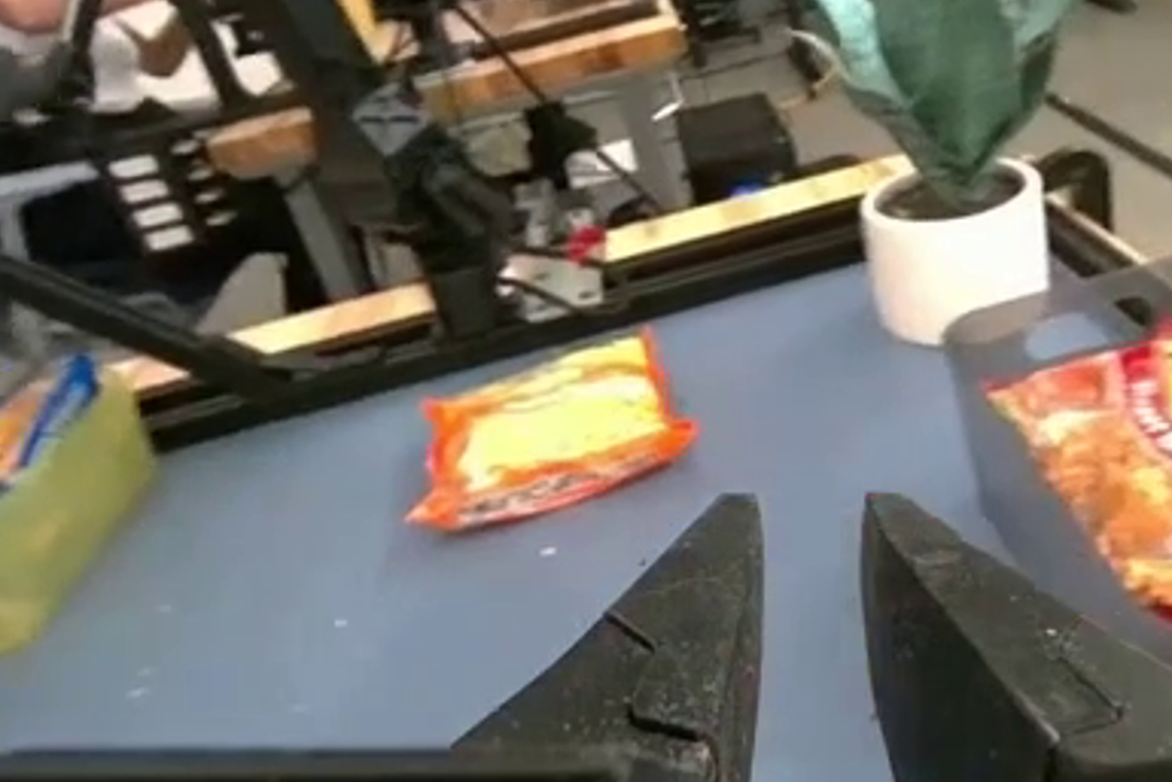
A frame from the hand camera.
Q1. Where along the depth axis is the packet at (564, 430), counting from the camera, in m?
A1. approximately 0.491 metres

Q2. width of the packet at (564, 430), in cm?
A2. approximately 12.1 centimetres

